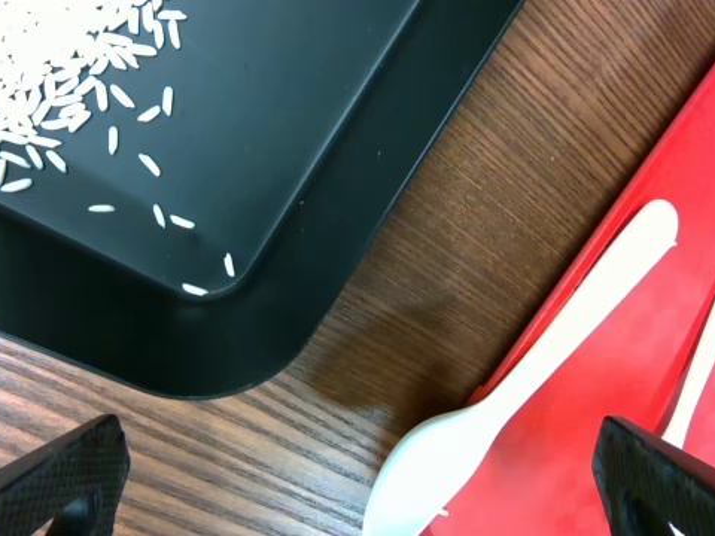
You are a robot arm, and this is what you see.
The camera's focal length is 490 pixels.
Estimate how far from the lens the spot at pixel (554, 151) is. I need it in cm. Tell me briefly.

In this image, the depth of the spot at pixel (554, 151) is roughly 16.4 cm.

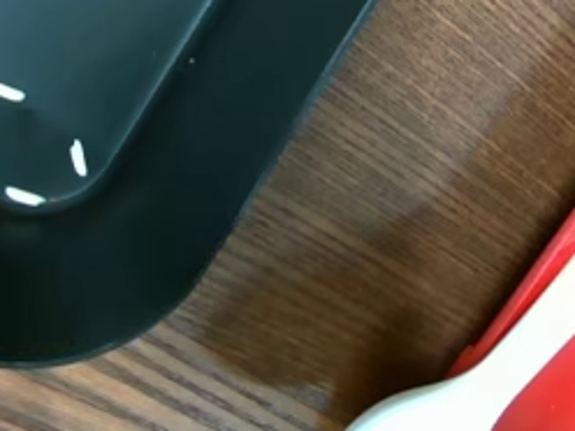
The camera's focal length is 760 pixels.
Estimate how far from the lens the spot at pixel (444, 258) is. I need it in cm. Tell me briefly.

In this image, the depth of the spot at pixel (444, 258) is roughly 17.4 cm.

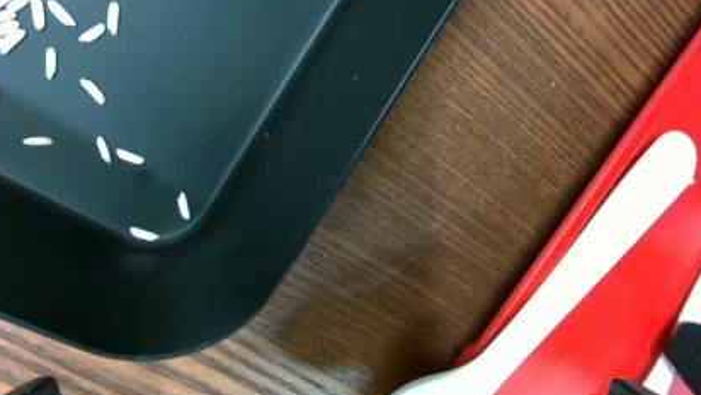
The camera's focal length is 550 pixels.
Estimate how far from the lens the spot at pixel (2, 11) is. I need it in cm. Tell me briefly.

In this image, the depth of the spot at pixel (2, 11) is roughly 11.8 cm.

